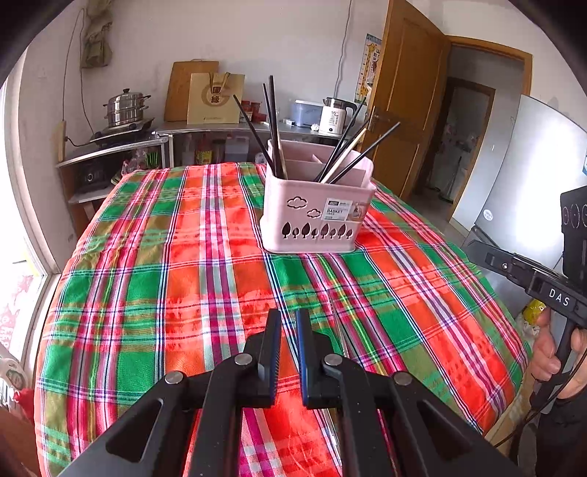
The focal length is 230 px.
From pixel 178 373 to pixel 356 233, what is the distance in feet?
1.019

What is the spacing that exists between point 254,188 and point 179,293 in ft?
0.995

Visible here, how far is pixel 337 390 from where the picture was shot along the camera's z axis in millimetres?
66

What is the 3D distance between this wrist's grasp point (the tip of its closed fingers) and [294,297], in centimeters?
13.1

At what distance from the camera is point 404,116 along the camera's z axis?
4.028ft

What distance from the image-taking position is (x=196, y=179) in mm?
472

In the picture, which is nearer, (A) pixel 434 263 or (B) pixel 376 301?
(B) pixel 376 301

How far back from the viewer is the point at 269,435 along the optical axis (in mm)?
141

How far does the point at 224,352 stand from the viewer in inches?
7.61

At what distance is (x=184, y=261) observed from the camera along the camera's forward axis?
270mm

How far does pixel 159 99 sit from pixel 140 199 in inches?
48.80

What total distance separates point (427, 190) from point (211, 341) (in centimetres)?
379.7

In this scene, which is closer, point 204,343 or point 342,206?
point 204,343

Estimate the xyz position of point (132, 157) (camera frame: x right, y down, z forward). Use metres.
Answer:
(-0.871, -0.549, 0.927)

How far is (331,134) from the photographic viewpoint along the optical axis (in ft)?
3.820

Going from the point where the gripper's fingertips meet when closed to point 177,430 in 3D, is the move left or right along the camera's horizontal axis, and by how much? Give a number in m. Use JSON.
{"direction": "left", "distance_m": 0.033}

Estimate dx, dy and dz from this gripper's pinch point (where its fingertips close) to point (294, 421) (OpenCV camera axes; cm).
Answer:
(0.3, 10.5, 2.4)

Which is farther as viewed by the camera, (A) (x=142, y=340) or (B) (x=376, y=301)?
(B) (x=376, y=301)

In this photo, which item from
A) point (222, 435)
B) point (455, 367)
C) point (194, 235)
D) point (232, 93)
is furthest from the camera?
point (232, 93)

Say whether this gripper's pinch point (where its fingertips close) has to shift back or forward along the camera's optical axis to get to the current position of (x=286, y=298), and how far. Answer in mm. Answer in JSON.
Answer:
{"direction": "forward", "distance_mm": 127}

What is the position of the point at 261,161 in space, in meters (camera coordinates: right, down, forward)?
(-0.208, -0.661, 1.454)

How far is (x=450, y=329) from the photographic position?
25.1cm

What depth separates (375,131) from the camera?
4.059ft

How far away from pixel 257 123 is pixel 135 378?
1416 millimetres

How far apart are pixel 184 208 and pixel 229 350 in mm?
282

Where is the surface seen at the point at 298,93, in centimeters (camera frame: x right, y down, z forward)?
(5.6, -117.5, 131.6)

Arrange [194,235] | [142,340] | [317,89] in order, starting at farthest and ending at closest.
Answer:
[317,89]
[194,235]
[142,340]
